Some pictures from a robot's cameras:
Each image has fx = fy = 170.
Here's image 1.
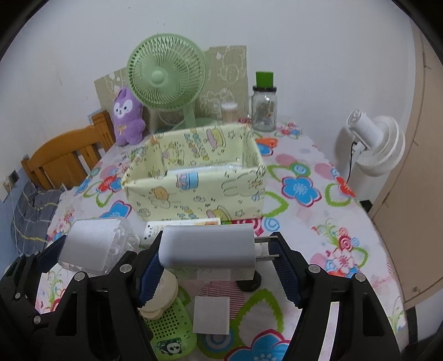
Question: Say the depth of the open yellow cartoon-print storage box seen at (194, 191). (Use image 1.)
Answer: Seen from the camera, the open yellow cartoon-print storage box seen at (194, 191) lies at a depth of 8.4 in.

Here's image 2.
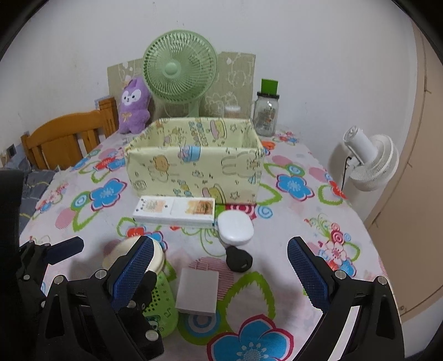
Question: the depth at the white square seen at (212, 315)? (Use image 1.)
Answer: In camera coordinates, the white square seen at (212, 315) has a depth of 5.8 in.

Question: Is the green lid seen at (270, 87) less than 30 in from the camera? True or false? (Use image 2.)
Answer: True.

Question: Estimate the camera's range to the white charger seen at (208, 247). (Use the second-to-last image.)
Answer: Seen from the camera, the white charger seen at (208, 247) lies at a depth of 3.6 in.

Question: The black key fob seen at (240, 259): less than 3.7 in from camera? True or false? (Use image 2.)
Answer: False.

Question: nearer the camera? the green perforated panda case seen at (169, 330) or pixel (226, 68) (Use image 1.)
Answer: Checking the green perforated panda case seen at (169, 330) against pixel (226, 68), the one with less depth is the green perforated panda case seen at (169, 330).

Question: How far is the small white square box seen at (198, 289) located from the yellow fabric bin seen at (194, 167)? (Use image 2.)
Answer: Between the small white square box seen at (198, 289) and the yellow fabric bin seen at (194, 167), the distance is 5.8 in.

